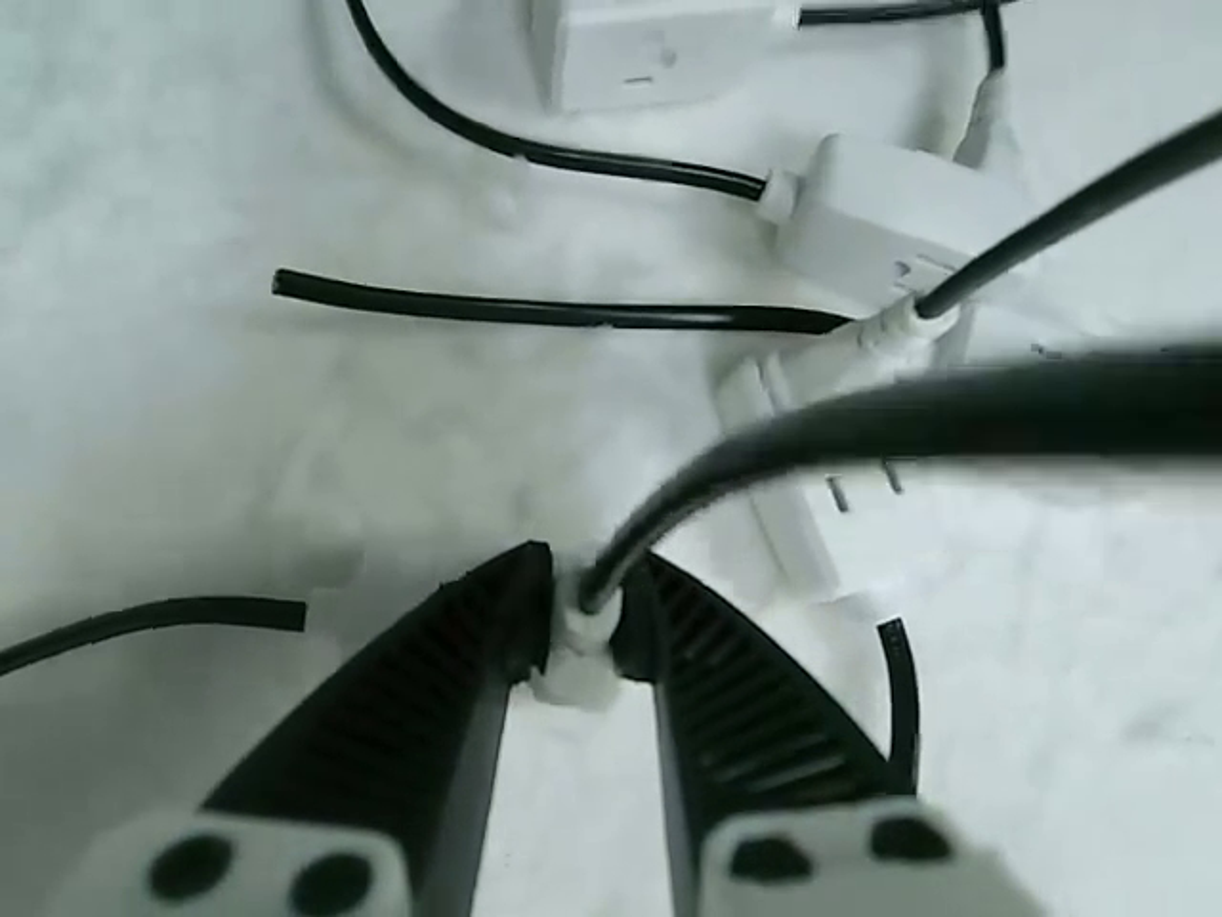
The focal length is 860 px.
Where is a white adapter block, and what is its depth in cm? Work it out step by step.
Pixel: (604, 52)
Edges: (533, 56), (758, 56)
Apparent size = 758 − 533 = 225 px
Real size ≈ 4.9 cm
Depth = focal length × real size / apparent size = 860 × 4.9 / 225 = 18.7 cm
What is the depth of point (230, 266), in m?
0.173
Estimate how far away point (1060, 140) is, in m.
0.215
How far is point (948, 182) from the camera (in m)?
0.172
